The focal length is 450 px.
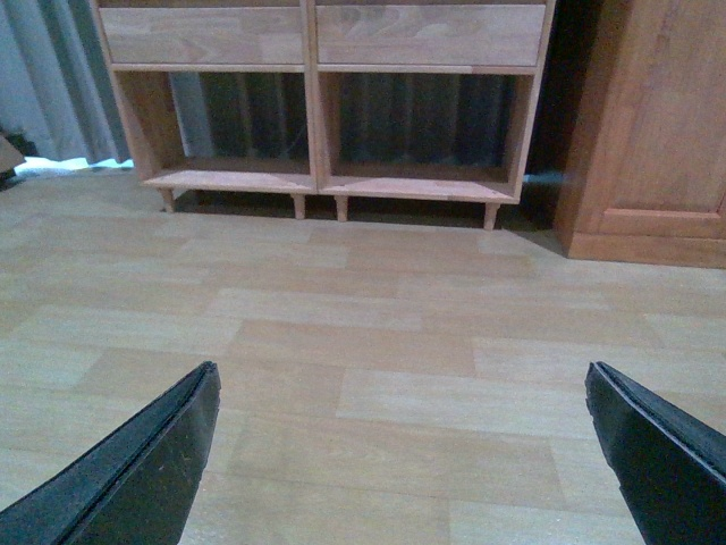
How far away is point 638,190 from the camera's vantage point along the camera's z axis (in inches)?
44.18

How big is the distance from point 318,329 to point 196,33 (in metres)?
0.845

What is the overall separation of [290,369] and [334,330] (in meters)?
0.136

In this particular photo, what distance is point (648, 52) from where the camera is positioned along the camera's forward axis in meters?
0.964

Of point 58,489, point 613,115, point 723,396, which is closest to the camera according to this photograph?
point 58,489

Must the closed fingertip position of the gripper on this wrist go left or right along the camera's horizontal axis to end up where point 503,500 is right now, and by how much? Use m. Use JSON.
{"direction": "right", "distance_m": 0.188}

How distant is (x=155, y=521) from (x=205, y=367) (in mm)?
30

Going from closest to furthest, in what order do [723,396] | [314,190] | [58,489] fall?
[58,489]
[723,396]
[314,190]

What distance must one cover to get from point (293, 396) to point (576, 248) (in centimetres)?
86.8

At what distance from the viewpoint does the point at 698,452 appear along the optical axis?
0.235 feet

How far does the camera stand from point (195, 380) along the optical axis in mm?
90

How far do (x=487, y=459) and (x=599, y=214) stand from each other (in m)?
0.777

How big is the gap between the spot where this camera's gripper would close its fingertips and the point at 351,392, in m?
0.726

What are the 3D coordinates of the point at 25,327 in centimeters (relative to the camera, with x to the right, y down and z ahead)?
(-71.3, 10.6, 94.5)

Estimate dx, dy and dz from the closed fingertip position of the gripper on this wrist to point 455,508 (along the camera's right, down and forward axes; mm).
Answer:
(120, 295, 517)

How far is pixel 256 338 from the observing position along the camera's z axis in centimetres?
92.1

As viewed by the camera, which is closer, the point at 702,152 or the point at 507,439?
the point at 507,439

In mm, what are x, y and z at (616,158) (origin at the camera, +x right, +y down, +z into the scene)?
(617, -289, 1088)

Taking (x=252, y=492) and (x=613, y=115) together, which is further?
(x=613, y=115)

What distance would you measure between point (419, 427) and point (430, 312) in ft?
1.029

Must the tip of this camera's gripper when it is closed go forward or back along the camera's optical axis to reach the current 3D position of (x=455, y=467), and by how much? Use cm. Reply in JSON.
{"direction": "forward", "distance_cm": 57.1}

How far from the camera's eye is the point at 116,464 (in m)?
0.069

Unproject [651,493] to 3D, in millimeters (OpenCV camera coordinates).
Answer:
(53, 39, 81)

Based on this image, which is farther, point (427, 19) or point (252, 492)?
point (427, 19)

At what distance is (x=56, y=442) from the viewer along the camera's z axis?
0.702 metres

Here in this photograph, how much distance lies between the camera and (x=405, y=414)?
29.82 inches

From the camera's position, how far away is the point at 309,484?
64.9 cm
